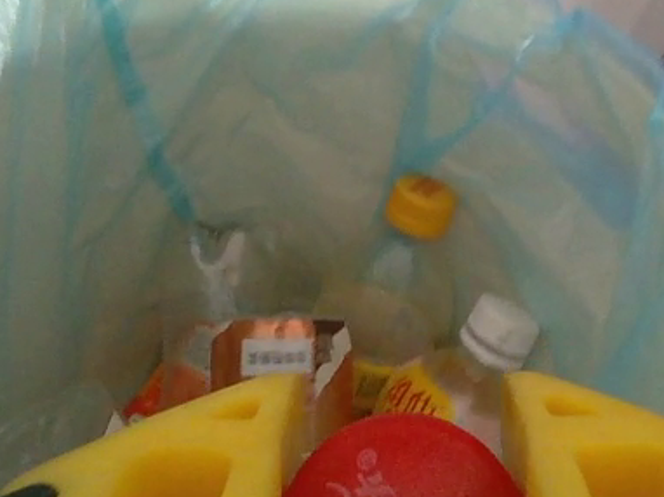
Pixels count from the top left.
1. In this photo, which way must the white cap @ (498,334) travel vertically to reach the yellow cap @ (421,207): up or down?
Up
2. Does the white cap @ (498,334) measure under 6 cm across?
Yes
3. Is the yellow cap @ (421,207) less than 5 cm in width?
Yes
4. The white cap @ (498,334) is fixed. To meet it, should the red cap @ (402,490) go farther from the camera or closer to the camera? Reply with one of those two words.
Farther
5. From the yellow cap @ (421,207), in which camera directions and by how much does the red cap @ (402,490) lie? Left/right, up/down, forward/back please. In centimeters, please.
1 cm to the left; 1 cm down; 24 cm back
